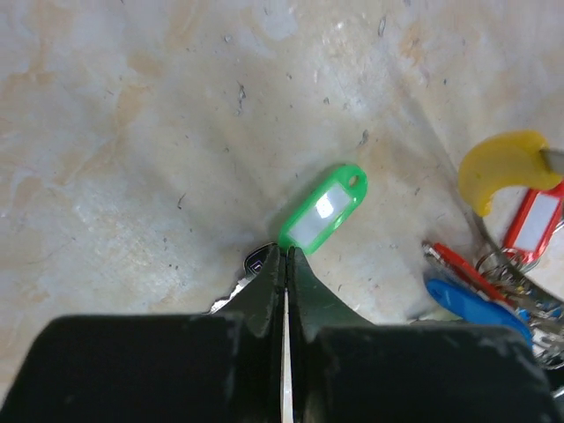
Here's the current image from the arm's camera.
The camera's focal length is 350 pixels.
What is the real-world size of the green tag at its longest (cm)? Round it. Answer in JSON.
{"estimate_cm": 5}
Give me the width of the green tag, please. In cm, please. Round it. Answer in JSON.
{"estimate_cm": 2}
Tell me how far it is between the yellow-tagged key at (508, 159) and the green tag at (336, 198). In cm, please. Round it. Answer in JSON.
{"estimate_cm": 7}
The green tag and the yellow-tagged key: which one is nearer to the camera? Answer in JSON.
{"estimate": "yellow-tagged key"}
